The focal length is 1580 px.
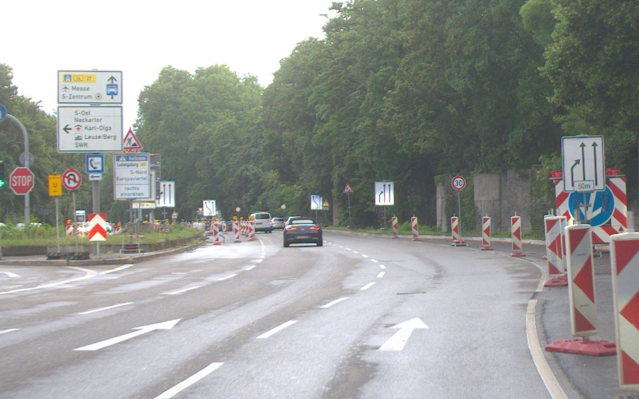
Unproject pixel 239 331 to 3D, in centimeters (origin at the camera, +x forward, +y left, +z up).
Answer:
(1858, 95, -154)

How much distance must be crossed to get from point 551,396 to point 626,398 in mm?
1479

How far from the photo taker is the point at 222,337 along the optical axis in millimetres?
17881

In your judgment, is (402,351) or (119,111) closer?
(402,351)

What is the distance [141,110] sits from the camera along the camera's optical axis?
5115cm

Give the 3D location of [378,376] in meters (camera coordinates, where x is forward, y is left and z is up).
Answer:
(13.35, -0.50, -1.49)

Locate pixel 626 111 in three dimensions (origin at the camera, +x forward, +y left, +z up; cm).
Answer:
(5453, -1063, 305)

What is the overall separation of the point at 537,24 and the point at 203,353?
215 ft

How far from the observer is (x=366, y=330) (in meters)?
18.6

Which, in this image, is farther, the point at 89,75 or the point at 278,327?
the point at 89,75

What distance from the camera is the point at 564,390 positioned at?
1239 cm

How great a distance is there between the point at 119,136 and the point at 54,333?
3323 centimetres

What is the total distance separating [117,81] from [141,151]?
4.92 metres

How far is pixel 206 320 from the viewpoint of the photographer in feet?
66.8

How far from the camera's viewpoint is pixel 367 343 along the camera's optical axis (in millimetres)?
16830

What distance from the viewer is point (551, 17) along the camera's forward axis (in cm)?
6697

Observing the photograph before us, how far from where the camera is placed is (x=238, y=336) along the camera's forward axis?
17.9 meters

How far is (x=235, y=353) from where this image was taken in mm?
15698

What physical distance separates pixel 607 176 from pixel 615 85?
9445 mm

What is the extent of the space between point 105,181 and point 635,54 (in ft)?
61.4

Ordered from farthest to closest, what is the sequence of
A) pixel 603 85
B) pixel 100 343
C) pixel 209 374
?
pixel 603 85, pixel 100 343, pixel 209 374

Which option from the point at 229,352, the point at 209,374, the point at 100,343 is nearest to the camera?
the point at 209,374

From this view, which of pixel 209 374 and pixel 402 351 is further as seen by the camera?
pixel 402 351
